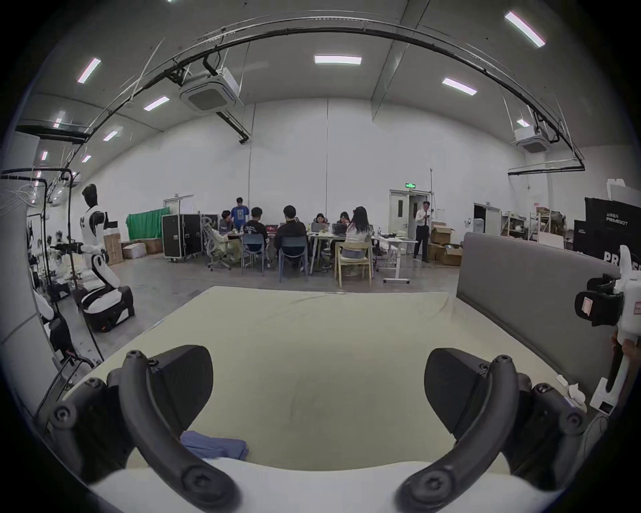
Tell me how far into the scene the spot at pixel (242, 152) sits, measured from the camera. No need to be exact. Tell me briefly.
Roughly 5.5 meters.

The spot at pixel (405, 285) and the spot at pixel (373, 311): which of them is farther from the lens? Tell me briefly.
That would be the spot at pixel (405, 285).

Next, the distance between the spot at pixel (191, 235) and the spot at pixel (358, 131). No need to be exact. Tell me briefly.
Estimated: 6.1 meters.

Which one is farther, camera-wise: the spot at pixel (191, 235) or the spot at pixel (189, 151)? Tell me briefly.
The spot at pixel (189, 151) is the more distant one.

From this vantage point, how far off is the spot at pixel (358, 131)? No need to be exact. Tell me briefly.
The camera is 5.3 meters from the spot at pixel (358, 131).

